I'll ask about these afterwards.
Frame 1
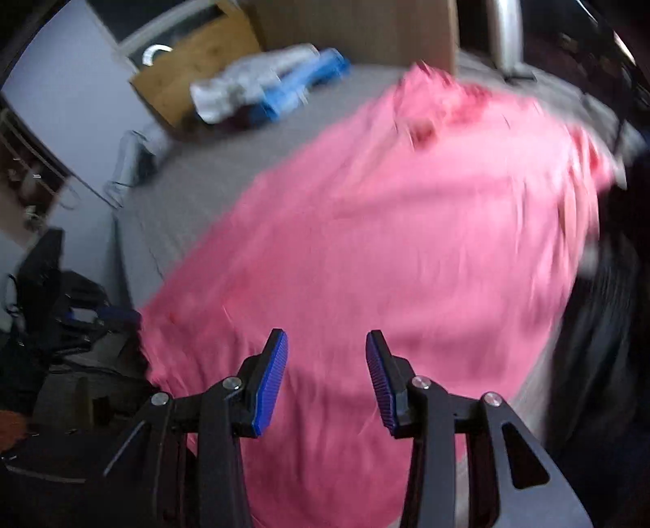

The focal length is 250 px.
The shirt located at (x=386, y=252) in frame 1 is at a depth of 0.25 meters.
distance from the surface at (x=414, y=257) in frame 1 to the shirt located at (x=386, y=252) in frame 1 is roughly 0.03 meters
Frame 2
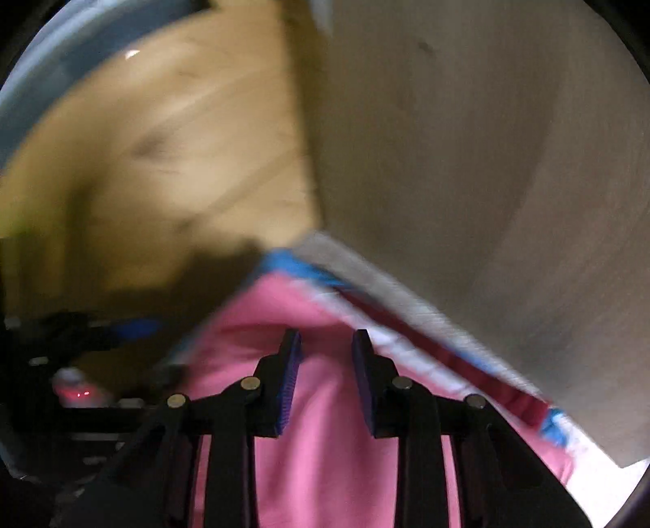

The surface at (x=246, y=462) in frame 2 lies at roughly 0.05 meters from the camera.
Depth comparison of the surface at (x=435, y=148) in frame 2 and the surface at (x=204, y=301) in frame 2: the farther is the surface at (x=204, y=301) in frame 2.
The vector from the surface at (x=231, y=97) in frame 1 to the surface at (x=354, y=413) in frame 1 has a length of 0.49 meters.
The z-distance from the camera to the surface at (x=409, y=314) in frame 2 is 0.25 meters.
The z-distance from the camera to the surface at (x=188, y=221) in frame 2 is 0.21 meters.
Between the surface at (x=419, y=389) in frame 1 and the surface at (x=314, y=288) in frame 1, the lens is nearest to the surface at (x=419, y=389) in frame 1.
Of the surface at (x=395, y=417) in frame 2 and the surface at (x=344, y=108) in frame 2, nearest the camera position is the surface at (x=395, y=417) in frame 2.
